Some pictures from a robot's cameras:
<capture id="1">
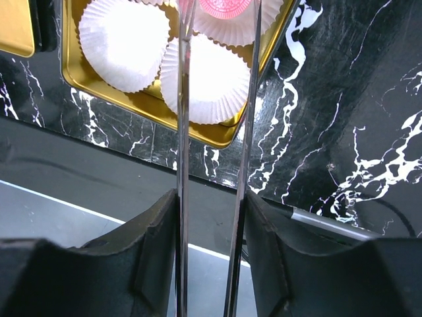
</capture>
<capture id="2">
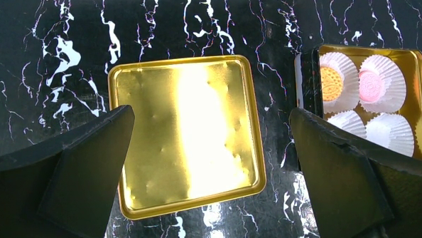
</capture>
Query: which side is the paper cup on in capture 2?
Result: Right.
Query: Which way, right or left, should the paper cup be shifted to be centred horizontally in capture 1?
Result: Right.
